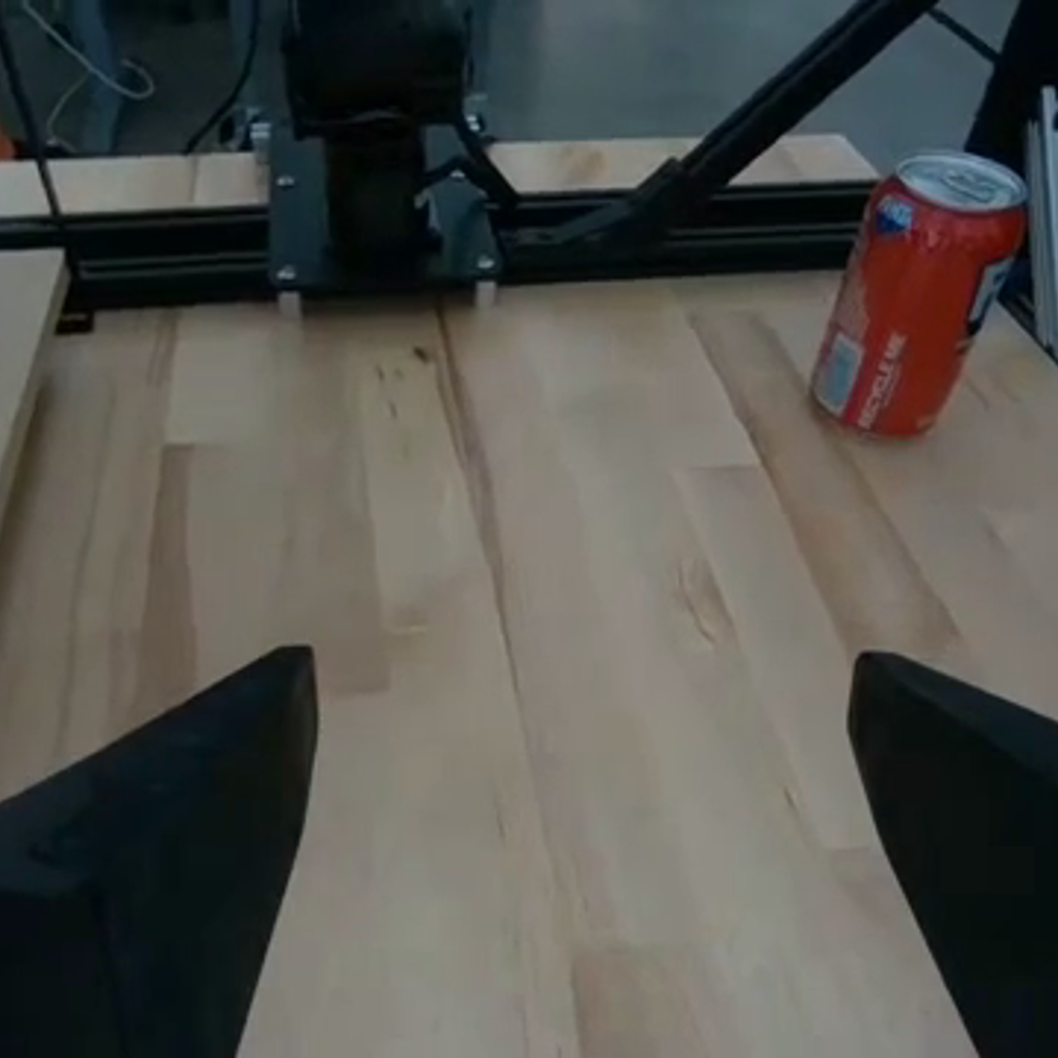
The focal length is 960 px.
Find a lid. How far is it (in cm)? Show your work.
Location: (965, 180)
Edge pixels: (906, 182), (1024, 182)
Size in the image = 1024 − 906 = 118 px
True size ≈ 5.1 cm
Distance from the camera = focal length × true size ÷ size in the image = 960 × 5.1 ÷ 118 = 41.5 cm
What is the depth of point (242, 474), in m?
0.431
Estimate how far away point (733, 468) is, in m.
0.449
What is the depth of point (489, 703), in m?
0.352
